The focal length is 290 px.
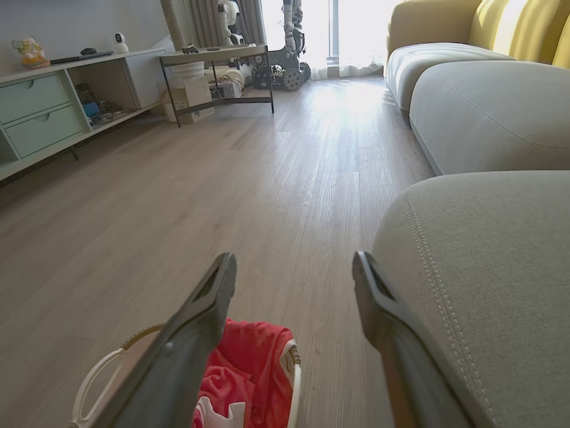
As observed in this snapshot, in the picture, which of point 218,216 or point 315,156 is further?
point 315,156

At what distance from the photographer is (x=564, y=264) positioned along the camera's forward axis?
249 mm

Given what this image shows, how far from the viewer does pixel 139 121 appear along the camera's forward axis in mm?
2636

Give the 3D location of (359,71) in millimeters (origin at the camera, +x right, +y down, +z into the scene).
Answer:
(901, -1720, 3553)

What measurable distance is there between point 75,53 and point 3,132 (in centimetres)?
100.8

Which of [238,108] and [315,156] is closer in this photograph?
[315,156]

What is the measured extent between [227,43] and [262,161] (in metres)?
2.176

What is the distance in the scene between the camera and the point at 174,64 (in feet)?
6.804

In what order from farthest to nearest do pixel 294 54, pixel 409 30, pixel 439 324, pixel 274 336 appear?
pixel 294 54
pixel 409 30
pixel 274 336
pixel 439 324

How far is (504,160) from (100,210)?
1407mm

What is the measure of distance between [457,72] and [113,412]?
1.389 metres

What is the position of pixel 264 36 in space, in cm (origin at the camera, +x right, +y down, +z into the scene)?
(-23.4, -201.6, 335.2)

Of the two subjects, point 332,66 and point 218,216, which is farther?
point 332,66

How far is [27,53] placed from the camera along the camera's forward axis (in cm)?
159.0

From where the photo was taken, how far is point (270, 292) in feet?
2.473

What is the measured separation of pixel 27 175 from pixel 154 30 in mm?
1760

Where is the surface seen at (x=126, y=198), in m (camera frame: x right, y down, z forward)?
(-0.707, -0.066, 1.326)

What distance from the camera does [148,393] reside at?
0.211 feet

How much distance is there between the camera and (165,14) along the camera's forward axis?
258.9 centimetres

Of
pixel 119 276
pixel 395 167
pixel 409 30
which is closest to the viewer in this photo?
pixel 119 276

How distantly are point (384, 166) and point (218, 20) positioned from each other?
9.405ft

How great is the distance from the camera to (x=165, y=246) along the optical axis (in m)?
0.980

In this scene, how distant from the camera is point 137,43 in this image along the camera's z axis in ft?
8.252
